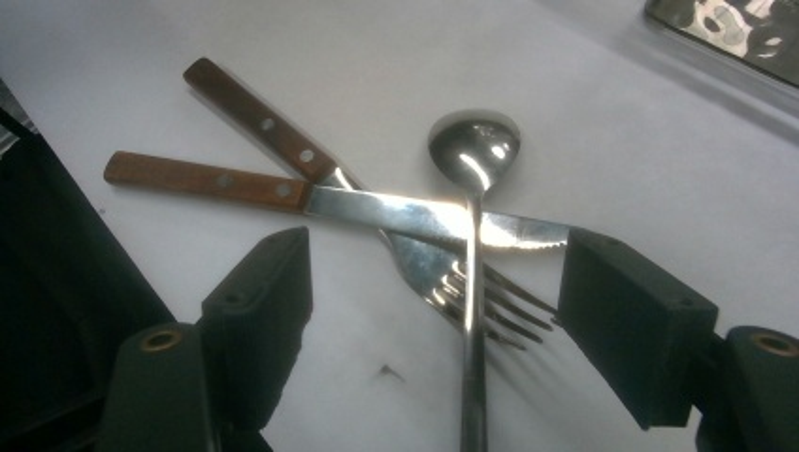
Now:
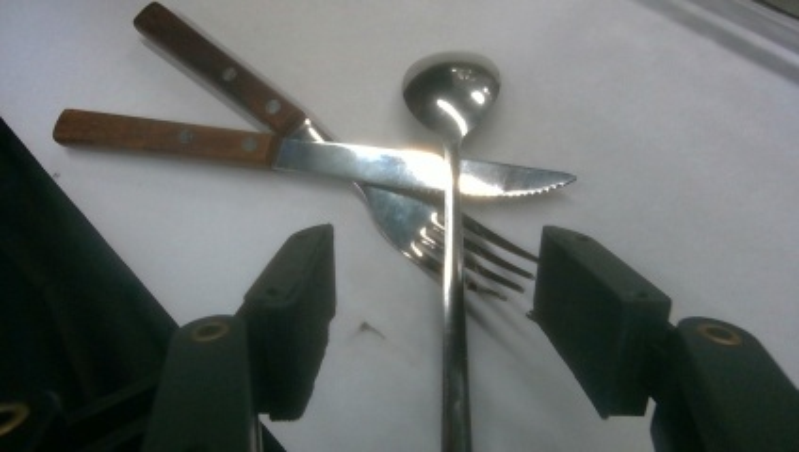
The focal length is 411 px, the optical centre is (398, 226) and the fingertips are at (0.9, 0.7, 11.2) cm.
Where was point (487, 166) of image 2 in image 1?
[507, 219]
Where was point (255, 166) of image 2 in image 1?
[288, 210]
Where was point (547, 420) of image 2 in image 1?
out of view
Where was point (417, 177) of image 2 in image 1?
[440, 227]
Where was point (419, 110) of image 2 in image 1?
[443, 163]
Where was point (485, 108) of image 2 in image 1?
[505, 163]
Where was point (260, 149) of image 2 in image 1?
[293, 195]
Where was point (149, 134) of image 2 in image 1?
[191, 177]
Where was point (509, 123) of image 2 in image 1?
[529, 178]
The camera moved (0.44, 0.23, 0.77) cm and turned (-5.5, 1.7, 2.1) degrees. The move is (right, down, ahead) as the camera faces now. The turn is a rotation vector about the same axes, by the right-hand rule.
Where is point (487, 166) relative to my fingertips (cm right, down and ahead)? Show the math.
Match in image 1: (507, 219)
Lens distortion: small
Corrected for the turn = (507, 219) rotated by (5.5, -1.7, -2.1) degrees = (494, 176)
Shift in y = 176 − 166 = 10 px
Pixels from centre = 176 − 226 = -50 px
Depth = (focal length × move down − pixels from centre × move ahead) / shift = (411 × 0.23 − (-50) × 0.77) / 10 = (94.53 − (-38.5)) / 10 = 133.03 / 10 = 13.3 cm
Right of the camera = (x − centre x) × depth / focal length = (487 − 398) × 13.3 / 411 = 2.9 cm
Down from the camera = (y − centre y) × depth / focal length = (166 − 226) × 13.3 / 411 = -1.9 cm
From the fingertips = (right, down, depth) − fingertips = (2.9, -1.9, 13.3) − (0.9, 0.7, 11.2) = (2.0, -2.6, 2.1) cm
Between the fingers? no
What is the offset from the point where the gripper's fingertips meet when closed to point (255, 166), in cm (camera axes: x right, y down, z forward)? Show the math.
Match in image 1: (288, 210)
Lens distortion: small
Corrected for the turn = (288, 210) rotated by (5.5, -1.7, -2.1) degrees = (273, 174)
Shift in x = 273 − 255 = 18 px
Pixels from centre = 273 − 398 = -125 px
Depth = (focal length × move right − pixels from centre × move ahead) / shift = (411 × 0.44 − (-125) × 0.77) / 18 = (180.84 − (-96.25)) / 18 = 277.09 / 18 = 15.4 cm
Right of the camera = (x − centre x) × depth / focal length = (255 − 398) × 15.4 / 411 = -5.4 cm
Down from the camera = (y − centre y) × depth / focal length = (166 − 226) × 15.4 / 411 = -2.2 cm
From the fingertips = (right, down, depth) − fingertips = (-5.4, -2.2, 15.4) − (0.9, 0.7, 11.2) = (-6.3, -2.9, 4.2) cm
Between the fingers? no
